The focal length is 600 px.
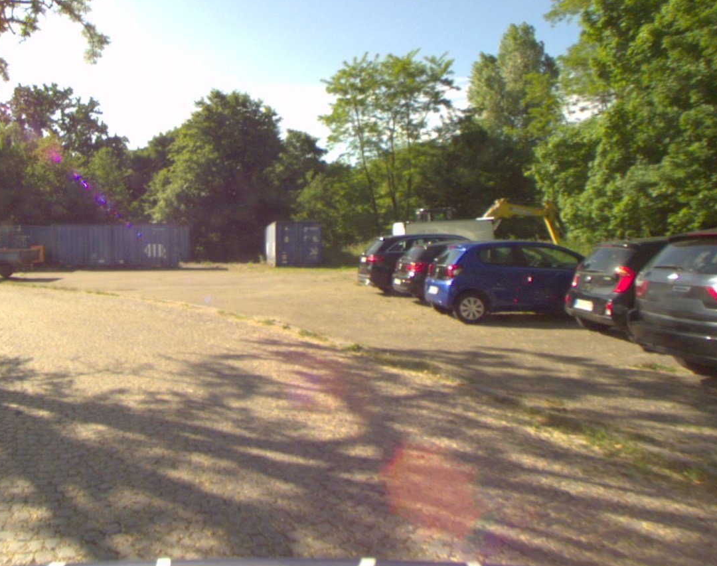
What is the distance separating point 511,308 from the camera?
1186cm

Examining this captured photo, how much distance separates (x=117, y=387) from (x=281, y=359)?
2.68 meters

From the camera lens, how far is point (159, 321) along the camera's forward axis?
12281mm

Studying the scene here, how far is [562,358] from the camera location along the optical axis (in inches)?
378

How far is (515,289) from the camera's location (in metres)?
11.9

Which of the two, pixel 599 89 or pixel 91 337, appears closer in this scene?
pixel 91 337

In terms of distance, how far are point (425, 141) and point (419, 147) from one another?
1568 millimetres

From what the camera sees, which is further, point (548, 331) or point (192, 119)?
point (192, 119)

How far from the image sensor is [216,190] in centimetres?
4799

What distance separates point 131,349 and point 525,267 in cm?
704

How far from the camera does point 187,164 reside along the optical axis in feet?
151

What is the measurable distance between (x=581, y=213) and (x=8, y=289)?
78.3 ft

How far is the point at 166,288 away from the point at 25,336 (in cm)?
1089

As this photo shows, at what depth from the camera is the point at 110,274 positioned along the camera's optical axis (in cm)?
2784

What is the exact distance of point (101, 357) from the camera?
8.24 meters

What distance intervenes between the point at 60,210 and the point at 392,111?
1177 inches

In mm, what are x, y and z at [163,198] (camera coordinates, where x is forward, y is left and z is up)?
(45669, 15364, 6723)

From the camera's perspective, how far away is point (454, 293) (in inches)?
461

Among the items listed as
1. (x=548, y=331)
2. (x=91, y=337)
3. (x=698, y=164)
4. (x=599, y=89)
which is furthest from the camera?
(x=599, y=89)

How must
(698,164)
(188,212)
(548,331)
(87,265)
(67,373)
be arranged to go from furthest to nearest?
(188,212) > (87,265) > (698,164) > (548,331) > (67,373)

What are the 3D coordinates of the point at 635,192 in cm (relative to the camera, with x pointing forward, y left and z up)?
(2737, -971, 349)

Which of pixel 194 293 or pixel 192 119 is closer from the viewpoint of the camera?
pixel 194 293

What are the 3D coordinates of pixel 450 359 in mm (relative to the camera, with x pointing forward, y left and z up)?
(9296, -1102, -1050)
